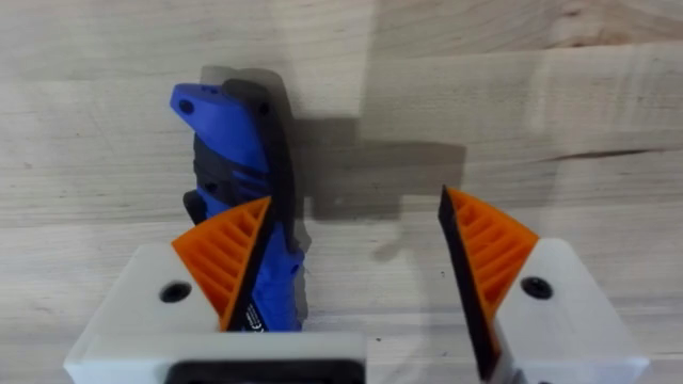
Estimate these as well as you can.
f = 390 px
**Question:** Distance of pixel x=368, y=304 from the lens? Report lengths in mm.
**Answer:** 289 millimeters, roughly.

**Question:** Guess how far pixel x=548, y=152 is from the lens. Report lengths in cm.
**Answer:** Close to 22.4 centimeters.

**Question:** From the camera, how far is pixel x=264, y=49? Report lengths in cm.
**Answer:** About 20.0 centimeters from the camera.

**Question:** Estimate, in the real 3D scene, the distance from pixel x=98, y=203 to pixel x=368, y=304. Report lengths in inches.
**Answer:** It comes to 7.7 inches.

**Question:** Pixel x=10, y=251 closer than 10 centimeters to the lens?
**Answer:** no

